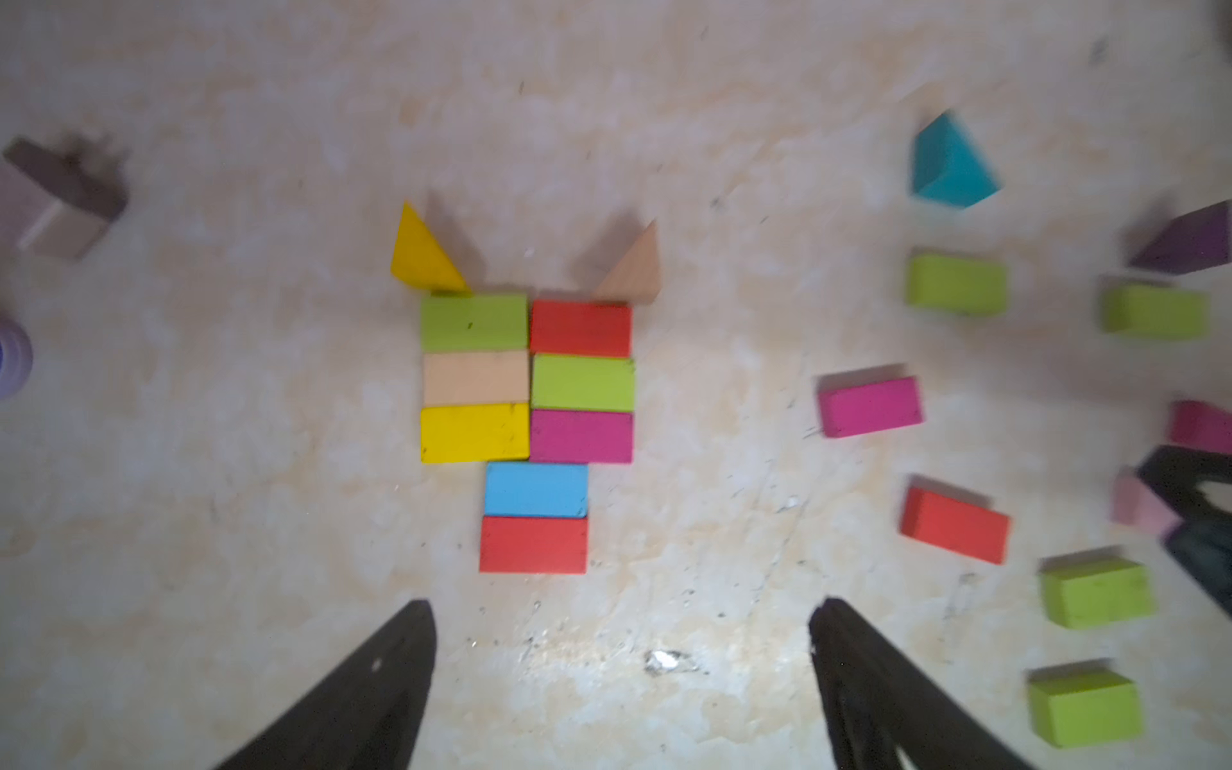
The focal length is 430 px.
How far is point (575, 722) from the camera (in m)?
0.254
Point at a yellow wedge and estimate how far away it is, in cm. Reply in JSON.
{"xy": [424, 257], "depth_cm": 23.7}
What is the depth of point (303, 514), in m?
0.250
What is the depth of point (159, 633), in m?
0.239
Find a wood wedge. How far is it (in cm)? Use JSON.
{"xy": [633, 270], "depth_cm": 24.7}
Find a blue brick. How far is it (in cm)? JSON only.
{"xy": [536, 489], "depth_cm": 25.0}
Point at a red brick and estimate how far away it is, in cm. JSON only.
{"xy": [534, 543], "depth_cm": 24.7}
